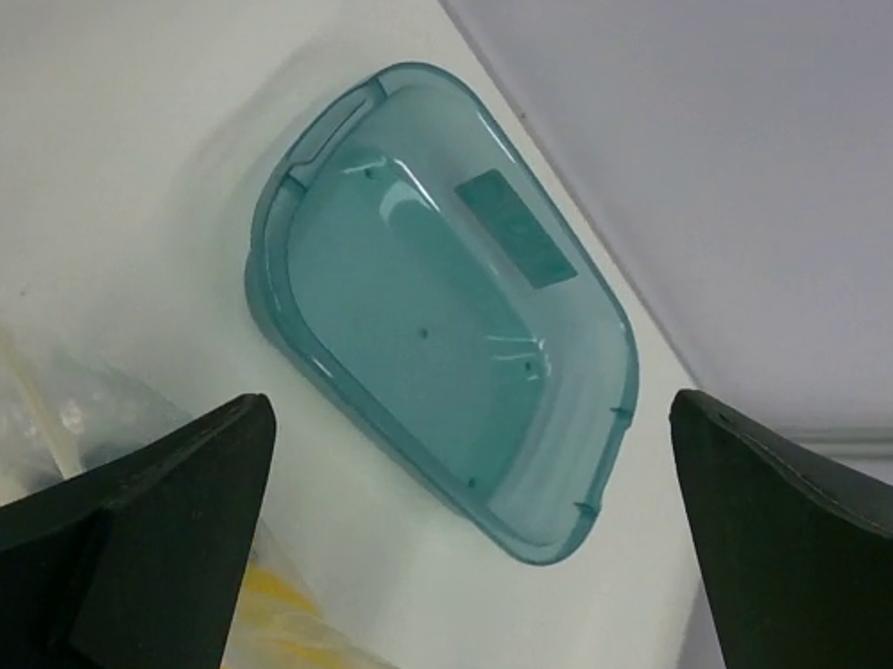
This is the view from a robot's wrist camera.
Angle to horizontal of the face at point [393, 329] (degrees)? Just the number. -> 1
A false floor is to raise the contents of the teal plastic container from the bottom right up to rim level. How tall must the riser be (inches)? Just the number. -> 3.2
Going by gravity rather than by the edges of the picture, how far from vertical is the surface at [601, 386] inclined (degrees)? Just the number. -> 16
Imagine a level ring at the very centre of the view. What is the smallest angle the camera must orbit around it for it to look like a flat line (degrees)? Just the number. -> 46
